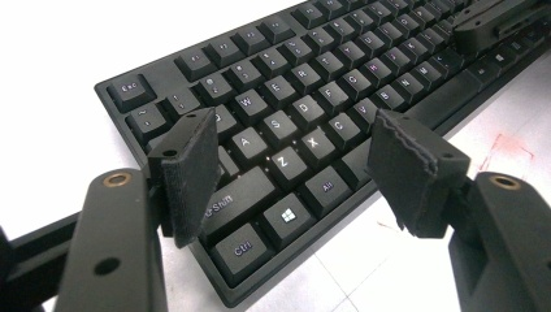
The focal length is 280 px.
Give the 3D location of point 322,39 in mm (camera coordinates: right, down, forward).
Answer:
(29, -72, 174)

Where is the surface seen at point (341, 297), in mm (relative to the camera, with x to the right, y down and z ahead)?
(29, 63, 126)

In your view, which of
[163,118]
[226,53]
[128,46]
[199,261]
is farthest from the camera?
[128,46]

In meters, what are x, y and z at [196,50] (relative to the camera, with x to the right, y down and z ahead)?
(-0.044, -0.059, 0.157)

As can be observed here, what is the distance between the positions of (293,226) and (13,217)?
125 millimetres

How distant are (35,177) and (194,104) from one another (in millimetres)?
84

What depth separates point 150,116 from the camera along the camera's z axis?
0.444ft

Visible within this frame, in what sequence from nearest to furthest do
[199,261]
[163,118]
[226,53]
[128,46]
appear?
[199,261] → [163,118] → [226,53] → [128,46]

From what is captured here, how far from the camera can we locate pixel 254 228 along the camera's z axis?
0.395ft

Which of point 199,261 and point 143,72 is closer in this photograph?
point 199,261

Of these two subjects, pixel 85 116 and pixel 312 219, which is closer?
pixel 312 219

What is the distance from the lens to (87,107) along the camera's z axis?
0.16m

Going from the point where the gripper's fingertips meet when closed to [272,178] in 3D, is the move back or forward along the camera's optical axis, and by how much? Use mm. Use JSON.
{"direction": "forward", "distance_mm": 25}

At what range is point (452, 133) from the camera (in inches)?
6.94

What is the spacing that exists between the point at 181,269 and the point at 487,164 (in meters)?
0.18

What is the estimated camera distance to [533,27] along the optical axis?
21.4 centimetres

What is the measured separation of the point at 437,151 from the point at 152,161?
0.245ft

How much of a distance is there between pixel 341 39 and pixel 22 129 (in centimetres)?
18.6

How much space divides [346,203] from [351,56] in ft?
0.30

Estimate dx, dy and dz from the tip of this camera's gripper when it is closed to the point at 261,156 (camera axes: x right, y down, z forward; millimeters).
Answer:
(-11, 5, 28)

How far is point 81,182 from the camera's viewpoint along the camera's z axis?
0.449 ft

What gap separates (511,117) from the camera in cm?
19.3

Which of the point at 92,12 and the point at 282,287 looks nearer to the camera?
the point at 282,287

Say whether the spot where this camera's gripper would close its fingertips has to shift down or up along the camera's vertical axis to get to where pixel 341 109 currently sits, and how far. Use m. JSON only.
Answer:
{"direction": "up", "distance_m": 0.021}

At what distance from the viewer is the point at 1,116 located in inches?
5.80

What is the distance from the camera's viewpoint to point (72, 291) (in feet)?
0.15

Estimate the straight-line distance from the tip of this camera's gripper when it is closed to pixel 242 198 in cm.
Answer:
3.4
